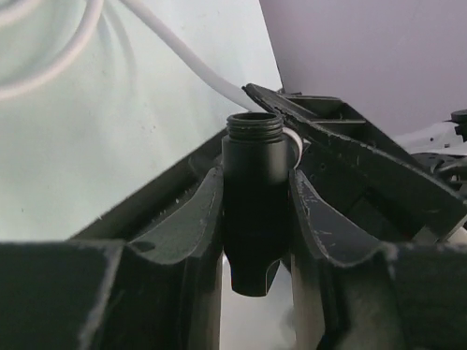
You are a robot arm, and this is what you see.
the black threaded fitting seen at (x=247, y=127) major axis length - 2.0 cm
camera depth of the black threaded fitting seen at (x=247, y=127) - 12.8 cm
